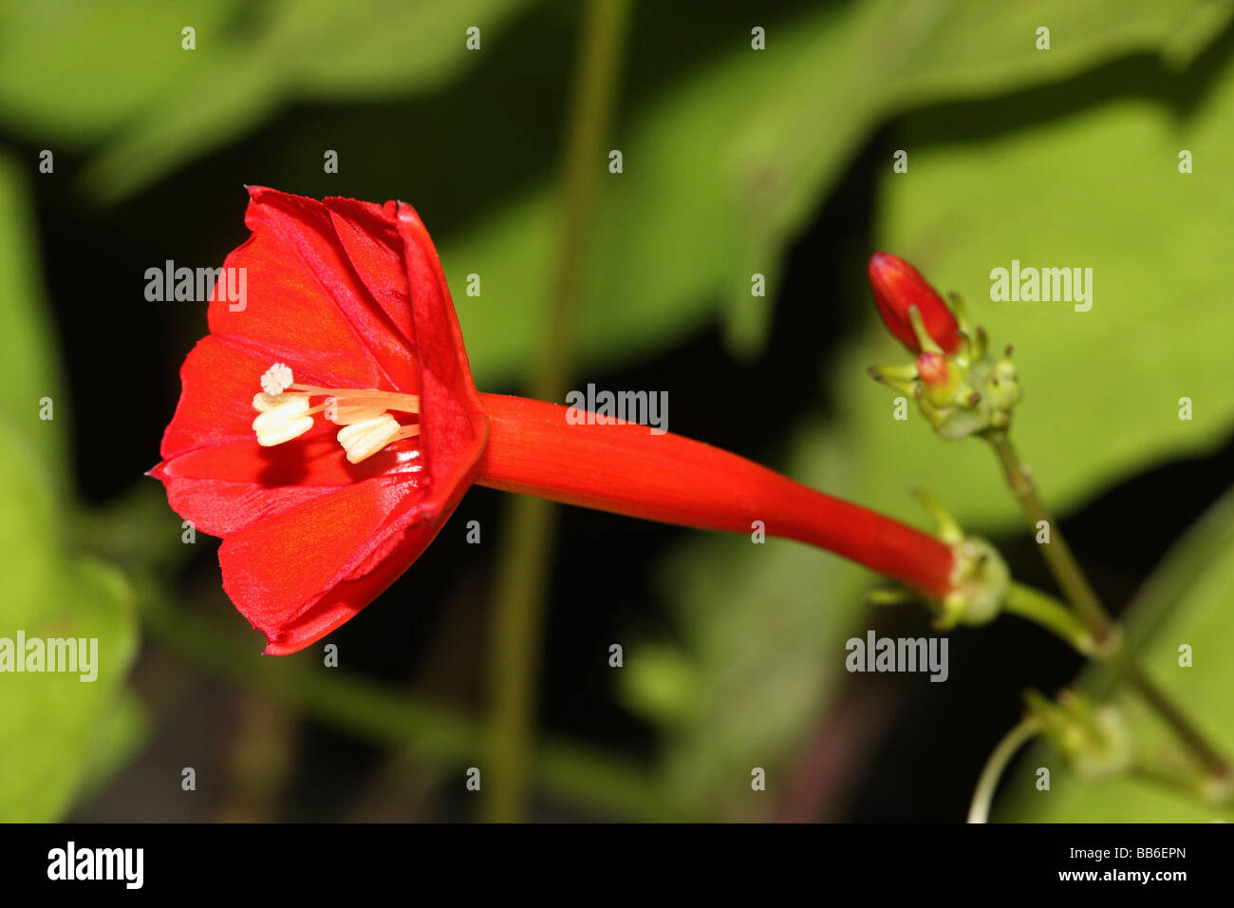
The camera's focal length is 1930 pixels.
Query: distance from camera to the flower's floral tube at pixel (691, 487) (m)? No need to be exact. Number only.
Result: 0.09
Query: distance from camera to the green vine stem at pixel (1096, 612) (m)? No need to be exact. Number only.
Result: 0.10
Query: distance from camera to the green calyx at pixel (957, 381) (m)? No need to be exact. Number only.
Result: 0.09
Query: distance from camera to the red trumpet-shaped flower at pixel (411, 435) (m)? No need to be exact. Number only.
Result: 0.09
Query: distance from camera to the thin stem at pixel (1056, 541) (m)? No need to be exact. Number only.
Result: 0.09
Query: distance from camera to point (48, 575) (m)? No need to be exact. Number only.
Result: 0.11
